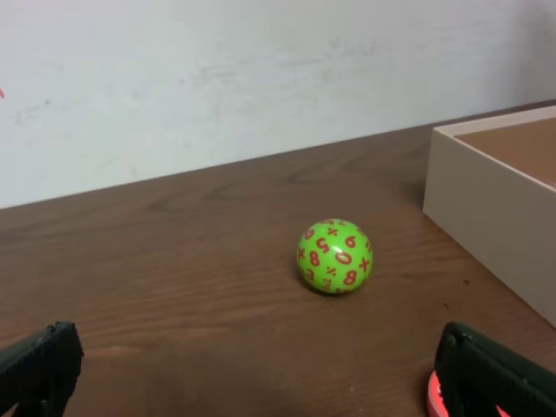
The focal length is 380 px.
### Between the spot at (533,297) and the spot at (452,34), which is at greater depth?
Options: the spot at (452,34) | the spot at (533,297)
the spot at (452,34)

### Depth reading at the spot at (92,83)?
Options: 20.0 inches | 36.4 inches
20.0 inches

### Next: the spot at (9,286) or the spot at (467,61), which is closer to the camera?
Options: the spot at (9,286) | the spot at (467,61)
the spot at (9,286)

### Tell me if the spot at (338,150) is beyond 14 inches from the camera.
Options: No | Yes
Yes

